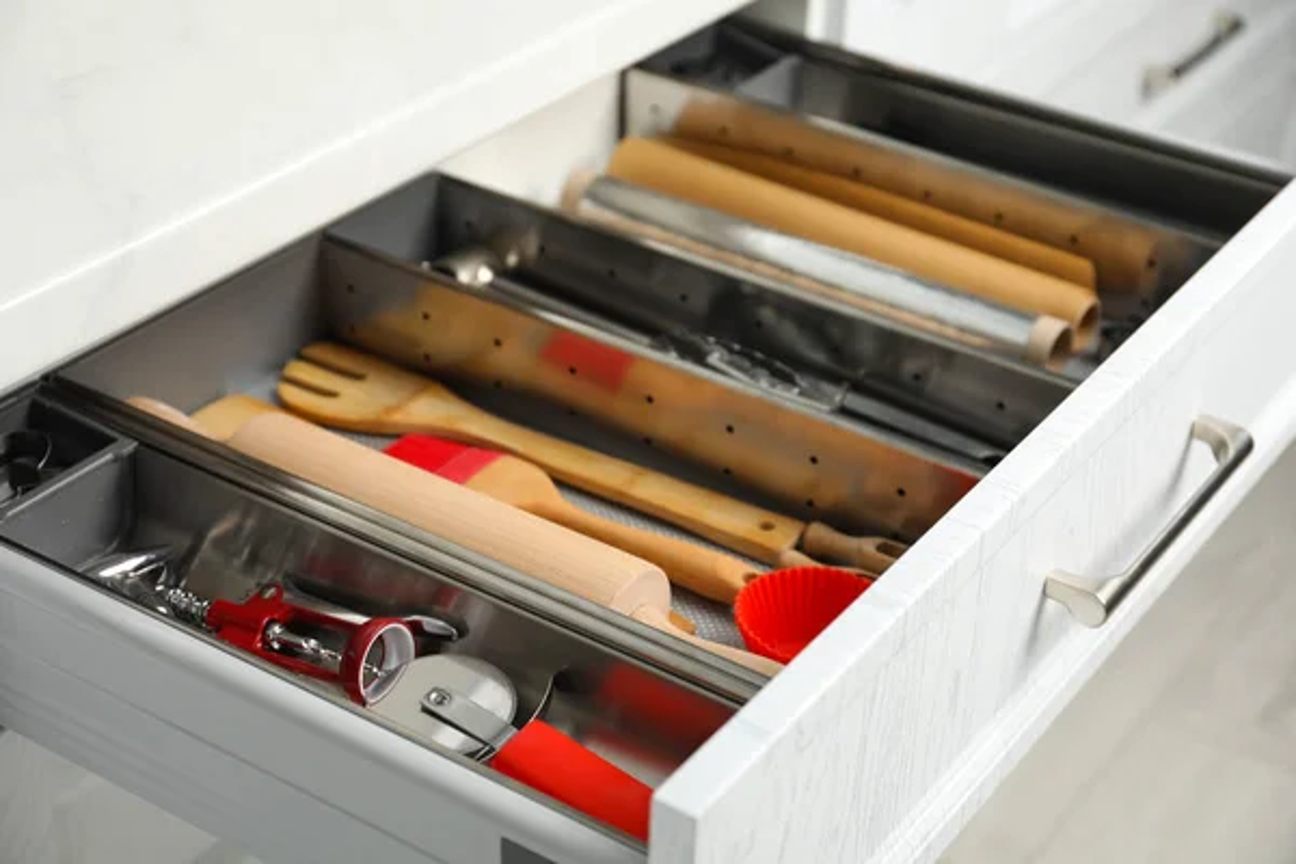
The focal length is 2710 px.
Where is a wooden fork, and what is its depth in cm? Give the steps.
Location: (569, 463)
Edges: (284, 368), (884, 567)
Size in the image = √((884 - 284)² + (567 - 368)²) = 632 px
Physical size ≈ 32.0 cm
Depth = focal length × physical size / size in the image = 2710 × 32.0 / 632 = 137.2 cm
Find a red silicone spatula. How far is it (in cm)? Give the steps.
Location: (573, 517)
Edges: (400, 439), (741, 586)
Size in the image = √((741 - 400)² + (586 - 439)²) = 371 px
Physical size ≈ 18.1 cm
Depth = focal length × physical size / size in the image = 2710 × 18.1 / 371 = 132.2 cm
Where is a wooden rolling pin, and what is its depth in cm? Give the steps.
Location: (446, 513)
Edges: (135, 402), (776, 668)
Size in the image = √((776 - 135)² + (668 - 402)²) = 694 px
Physical size ≈ 31.9 cm
Depth = focal length × physical size / size in the image = 2710 × 31.9 / 694 = 124.6 cm
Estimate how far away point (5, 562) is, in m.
1.126
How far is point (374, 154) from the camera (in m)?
1.268
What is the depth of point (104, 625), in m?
1.100
